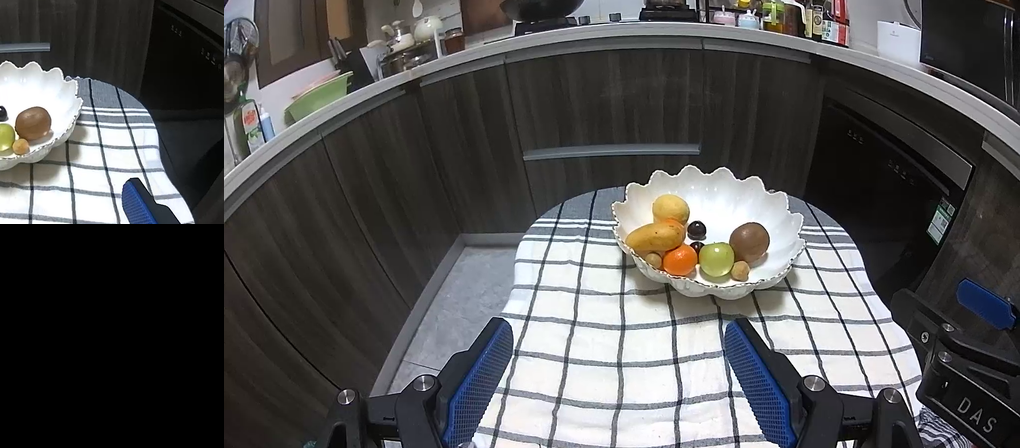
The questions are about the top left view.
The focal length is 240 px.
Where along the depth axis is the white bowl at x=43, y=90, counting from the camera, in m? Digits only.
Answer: 0.486
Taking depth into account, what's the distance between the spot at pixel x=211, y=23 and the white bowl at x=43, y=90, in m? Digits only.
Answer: 0.438
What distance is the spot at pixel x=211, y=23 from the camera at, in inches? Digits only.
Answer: 21.2
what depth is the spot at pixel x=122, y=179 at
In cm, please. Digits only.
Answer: 37.3
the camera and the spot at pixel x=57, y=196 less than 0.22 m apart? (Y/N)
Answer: N
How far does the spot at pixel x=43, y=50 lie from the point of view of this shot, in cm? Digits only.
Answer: 90.7
